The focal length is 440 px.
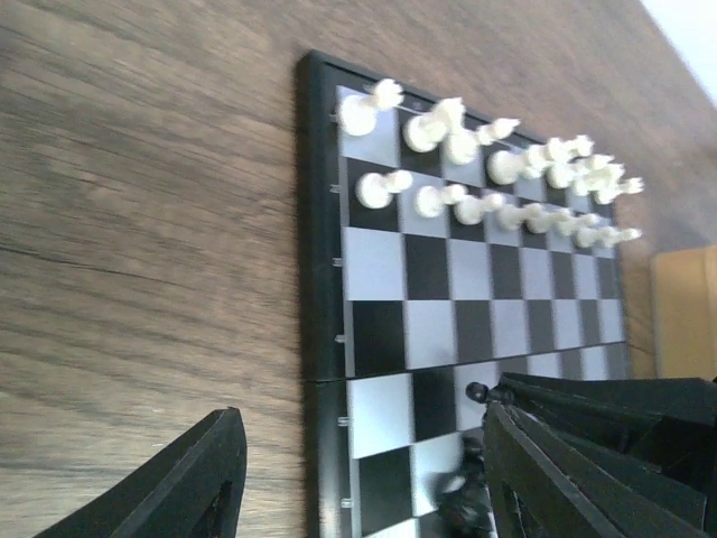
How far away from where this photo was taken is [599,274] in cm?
32.2

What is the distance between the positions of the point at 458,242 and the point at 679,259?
301 millimetres

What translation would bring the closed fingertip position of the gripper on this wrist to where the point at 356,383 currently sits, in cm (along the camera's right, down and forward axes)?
(-0.3, 1.2, 8.8)

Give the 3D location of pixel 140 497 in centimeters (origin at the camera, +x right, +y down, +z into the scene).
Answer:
(-2.9, 3.0, 5.7)

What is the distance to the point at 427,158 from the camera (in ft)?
0.736

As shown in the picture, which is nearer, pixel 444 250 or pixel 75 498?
pixel 75 498

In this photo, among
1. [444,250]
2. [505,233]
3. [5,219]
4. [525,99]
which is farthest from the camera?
[525,99]

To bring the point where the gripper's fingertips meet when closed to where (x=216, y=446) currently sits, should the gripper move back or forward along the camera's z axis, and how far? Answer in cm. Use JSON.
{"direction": "back", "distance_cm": 1.8}

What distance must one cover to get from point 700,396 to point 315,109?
186 mm

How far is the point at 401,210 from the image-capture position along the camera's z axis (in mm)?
209

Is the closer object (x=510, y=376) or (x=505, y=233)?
(x=510, y=376)

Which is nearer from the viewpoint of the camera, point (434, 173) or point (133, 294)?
point (133, 294)

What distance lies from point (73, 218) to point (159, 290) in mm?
36

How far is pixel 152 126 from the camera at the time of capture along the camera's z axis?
0.531 feet

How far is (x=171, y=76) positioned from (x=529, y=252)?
213mm

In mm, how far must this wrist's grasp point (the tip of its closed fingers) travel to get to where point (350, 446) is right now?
91

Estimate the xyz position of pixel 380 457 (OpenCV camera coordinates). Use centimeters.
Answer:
(0.7, 7.9, 18.6)

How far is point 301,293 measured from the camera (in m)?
0.187

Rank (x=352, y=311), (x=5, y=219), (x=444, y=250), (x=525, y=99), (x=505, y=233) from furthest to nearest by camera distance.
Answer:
(x=525, y=99) → (x=505, y=233) → (x=444, y=250) → (x=352, y=311) → (x=5, y=219)

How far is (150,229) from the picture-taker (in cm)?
15.8

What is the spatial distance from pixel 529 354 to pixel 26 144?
25.4 cm

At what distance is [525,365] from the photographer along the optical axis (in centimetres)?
25.4

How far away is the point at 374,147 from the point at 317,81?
0.038 metres

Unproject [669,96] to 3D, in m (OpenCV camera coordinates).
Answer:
(0.364, -0.209, 0.516)

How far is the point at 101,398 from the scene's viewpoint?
0.468 ft

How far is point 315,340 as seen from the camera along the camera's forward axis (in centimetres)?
17.7

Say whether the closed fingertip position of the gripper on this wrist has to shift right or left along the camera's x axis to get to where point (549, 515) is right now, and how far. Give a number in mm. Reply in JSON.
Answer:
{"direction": "right", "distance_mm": 27}
